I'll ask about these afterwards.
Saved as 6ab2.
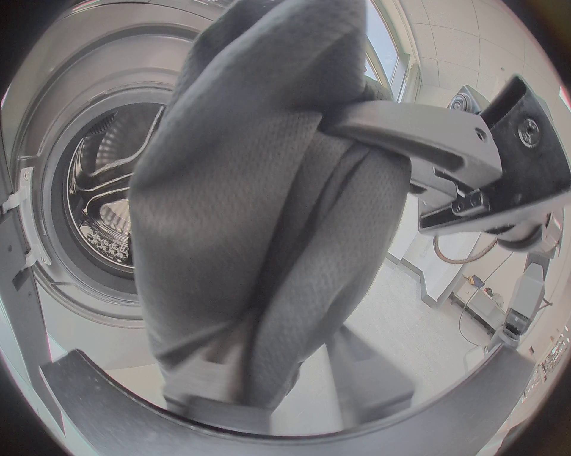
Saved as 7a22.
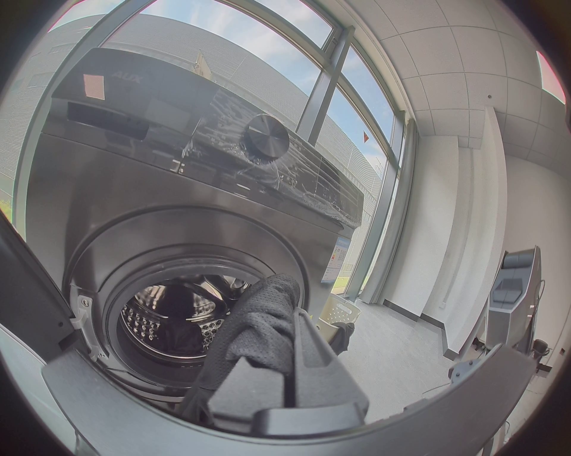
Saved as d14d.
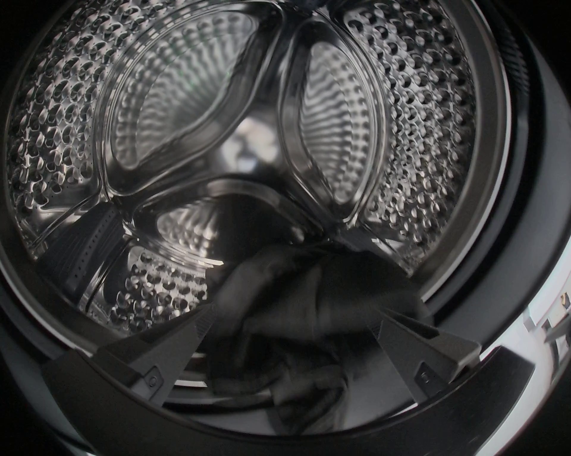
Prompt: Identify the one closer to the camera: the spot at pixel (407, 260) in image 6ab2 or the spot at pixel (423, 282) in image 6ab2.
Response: the spot at pixel (423, 282) in image 6ab2

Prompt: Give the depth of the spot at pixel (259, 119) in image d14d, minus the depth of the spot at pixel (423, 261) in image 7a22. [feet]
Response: -4.8 ft

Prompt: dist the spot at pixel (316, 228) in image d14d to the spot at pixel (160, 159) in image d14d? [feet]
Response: 1.0 ft

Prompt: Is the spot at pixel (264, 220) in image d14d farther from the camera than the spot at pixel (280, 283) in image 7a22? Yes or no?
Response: yes

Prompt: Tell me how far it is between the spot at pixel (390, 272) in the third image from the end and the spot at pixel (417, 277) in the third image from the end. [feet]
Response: 2.6 ft

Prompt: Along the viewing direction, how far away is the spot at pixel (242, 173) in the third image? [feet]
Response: 0.7 ft

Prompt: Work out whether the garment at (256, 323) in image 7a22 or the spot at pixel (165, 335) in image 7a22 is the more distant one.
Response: the spot at pixel (165, 335) in image 7a22

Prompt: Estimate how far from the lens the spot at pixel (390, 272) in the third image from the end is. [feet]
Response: 5.3 ft

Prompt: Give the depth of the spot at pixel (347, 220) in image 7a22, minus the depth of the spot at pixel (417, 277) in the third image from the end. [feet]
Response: -4.9 ft

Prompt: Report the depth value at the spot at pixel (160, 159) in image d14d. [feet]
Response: 0.6 ft

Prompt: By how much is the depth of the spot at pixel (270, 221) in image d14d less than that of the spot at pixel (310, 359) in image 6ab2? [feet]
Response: 0.7 ft

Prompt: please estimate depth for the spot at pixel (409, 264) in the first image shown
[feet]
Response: 6.6 ft

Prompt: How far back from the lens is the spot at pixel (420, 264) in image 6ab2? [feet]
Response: 6.1 ft

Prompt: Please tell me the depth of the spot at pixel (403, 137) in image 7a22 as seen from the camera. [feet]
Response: 5.9 ft

